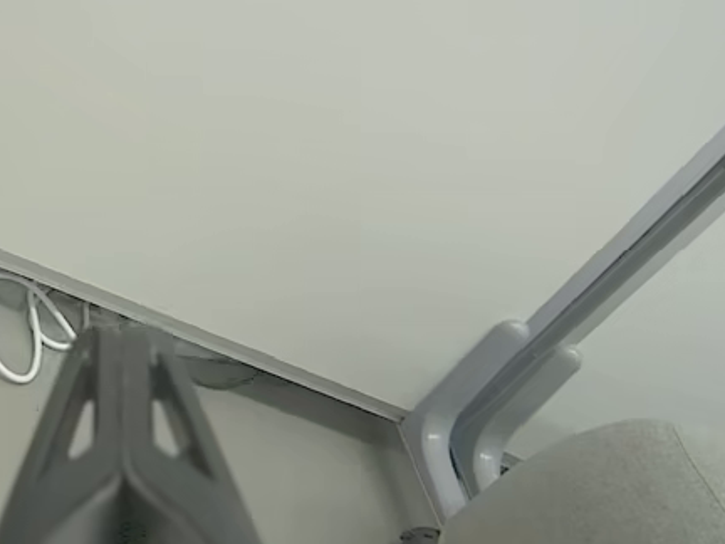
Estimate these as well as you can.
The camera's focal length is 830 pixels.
How far does the camera sit from point (x=15, y=32)? Round it. About 63 cm from the camera.
Which is the more distant of point (x=319, y=442) and point (x=403, y=99)? Point (x=319, y=442) is the more distant one.
camera to point (x=338, y=454) distance pls
Round it. Around 98 cm.
Guess how far point (x=165, y=230) is from the lens. Round it. Around 78 cm.
